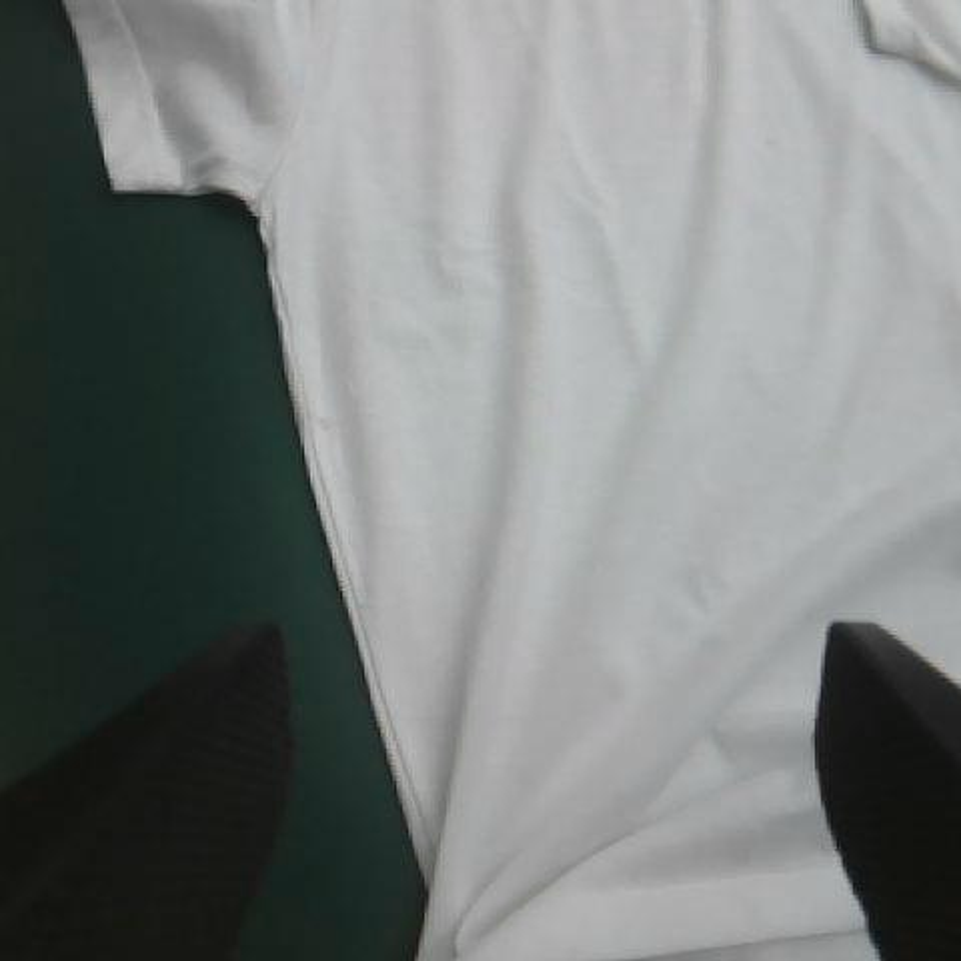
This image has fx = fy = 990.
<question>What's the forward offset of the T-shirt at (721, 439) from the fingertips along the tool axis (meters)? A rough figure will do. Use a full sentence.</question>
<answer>Measured along the approach axis, the fingertips are short of the T-shirt at (721, 439) by 0.28 meters.</answer>
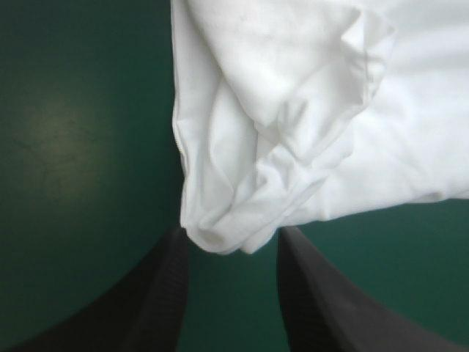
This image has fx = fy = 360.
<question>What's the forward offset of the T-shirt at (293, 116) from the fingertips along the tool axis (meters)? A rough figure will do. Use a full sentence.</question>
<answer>Measured along the approach axis, the fingertips are short of the T-shirt at (293, 116) by 0.06 meters.</answer>
